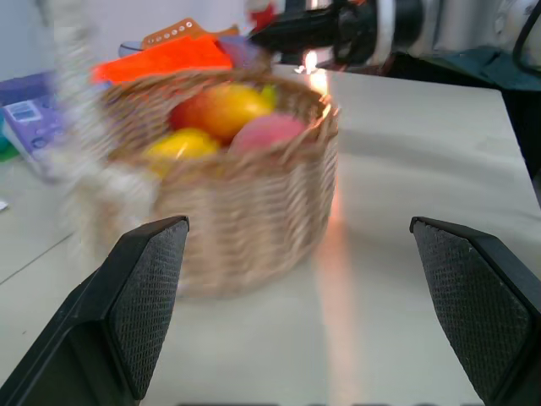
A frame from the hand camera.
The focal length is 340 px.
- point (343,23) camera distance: 10.5 in.
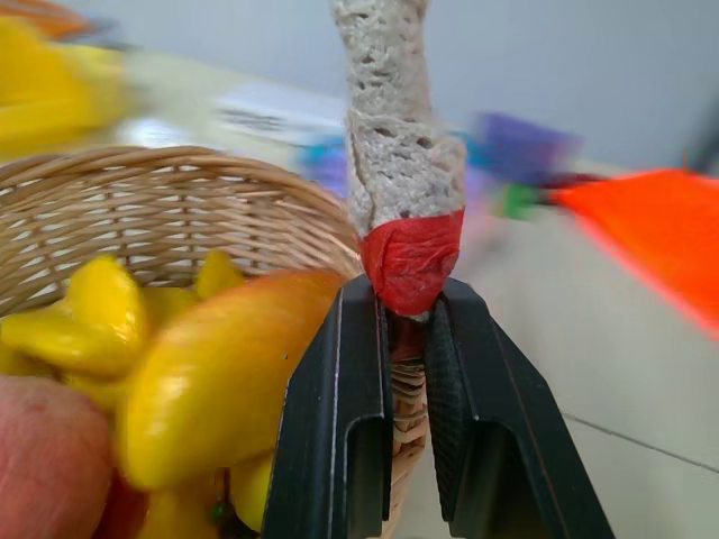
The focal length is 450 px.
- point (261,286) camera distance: 5.7 in.
